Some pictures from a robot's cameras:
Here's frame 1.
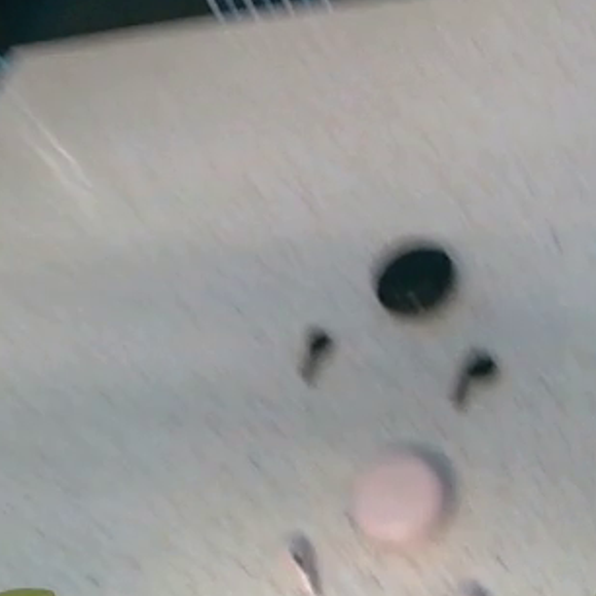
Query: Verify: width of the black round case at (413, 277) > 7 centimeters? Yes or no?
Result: No.
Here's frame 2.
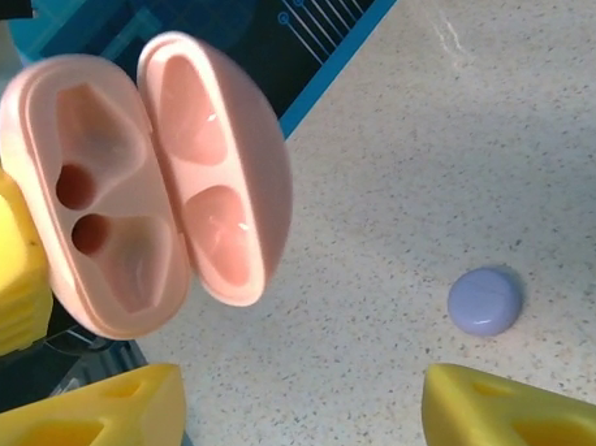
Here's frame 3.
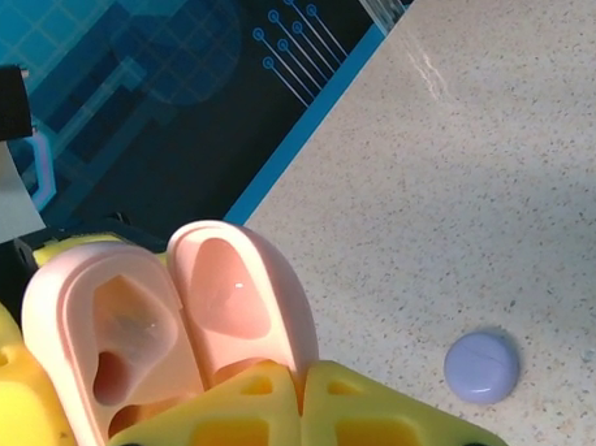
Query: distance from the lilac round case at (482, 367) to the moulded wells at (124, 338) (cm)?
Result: ~31 centimeters.
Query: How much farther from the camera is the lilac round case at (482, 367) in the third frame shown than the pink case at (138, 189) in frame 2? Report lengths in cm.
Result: 25 centimeters.
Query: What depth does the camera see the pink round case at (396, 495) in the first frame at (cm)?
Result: ~38 centimeters.
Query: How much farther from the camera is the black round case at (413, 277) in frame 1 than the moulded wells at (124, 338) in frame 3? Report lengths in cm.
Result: 36 centimeters.
